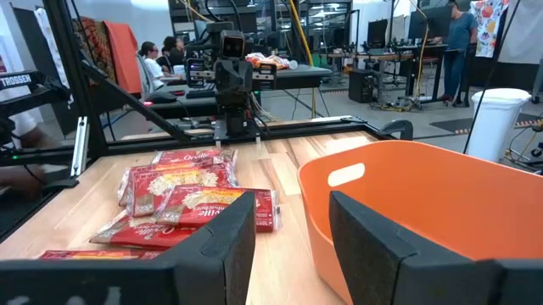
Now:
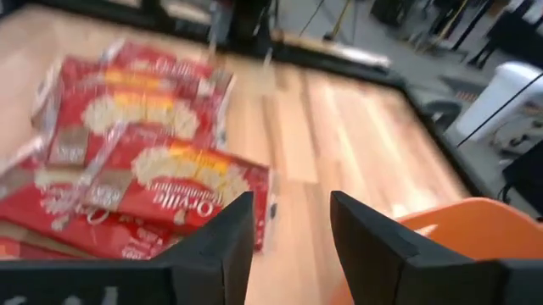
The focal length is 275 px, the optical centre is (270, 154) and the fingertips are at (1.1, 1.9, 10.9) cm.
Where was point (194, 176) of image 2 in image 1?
[221, 201]
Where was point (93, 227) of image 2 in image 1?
[167, 235]
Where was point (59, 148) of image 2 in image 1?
[139, 207]
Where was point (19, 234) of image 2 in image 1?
[128, 247]
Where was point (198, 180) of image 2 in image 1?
[224, 202]
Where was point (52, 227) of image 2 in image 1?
[144, 239]
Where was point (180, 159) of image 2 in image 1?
[210, 195]
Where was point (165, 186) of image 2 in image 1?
[204, 207]
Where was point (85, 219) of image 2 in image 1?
[161, 232]
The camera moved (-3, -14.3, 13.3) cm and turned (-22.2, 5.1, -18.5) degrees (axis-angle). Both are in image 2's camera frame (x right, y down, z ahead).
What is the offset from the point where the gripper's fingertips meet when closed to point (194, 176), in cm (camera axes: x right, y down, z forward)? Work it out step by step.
Match in image 1: (221, 201)
Lens distortion: small
With the camera's turn undone = (221, 201) rotated by (22.2, -5.1, 18.5) degrees = (199, 72)
Shift in y = 72 - 176 = -104 px
Pixels from centre = 72 - 154 = -82 px
Depth = (focal length · move down - pixels from centre · move ahead) / shift = (275 · (-14.3) - (-82) · 13.3) / (-104) = (-3932.5 - (-1090.6)) / (-104) = -2841.9 / (-104) = 27.3 cm
Right of the camera = (x - centre x) · depth / focal length = (194 - 270) · 27.3 / 275 = -7.5 cm
Down from the camera = (y - centre y) · depth / focal length = (176 - 154) · 27.3 / 275 = 2.2 cm
From the fingertips = (right, down, depth) - fingertips = (-7.5, 2.2, 27.3) - (1.1, 1.9, 10.9) = (-8.6, 0.3, 16.4) cm
Between the fingers? no
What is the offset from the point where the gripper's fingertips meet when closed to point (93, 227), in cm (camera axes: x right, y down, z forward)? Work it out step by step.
Match in image 1: (167, 235)
Lens distortion: small
With the camera's turn undone = (167, 235) rotated by (22.2, -5.1, 18.5) degrees = (136, 87)
Shift in y = 87 - 227 = -140 px
Pixels from centre = 87 - 154 = -67 px
Depth = (focal length · move down - pixels from centre · move ahead) / shift = (275 · (-14.3) - (-67) · 13.3) / (-140) = (-3932.5 - (-891.1)) / (-140) = -3041.4 / (-140) = 21.7 cm
Right of the camera ≈ -14.1 cm
Down from the camera ≈ 5.9 cm
From the fingertips = (right, down, depth) - fingertips = (-14.1, 5.9, 21.7) - (1.1, 1.9, 10.9) = (-15.2, 4.0, 10.8) cm
Between the fingers? no
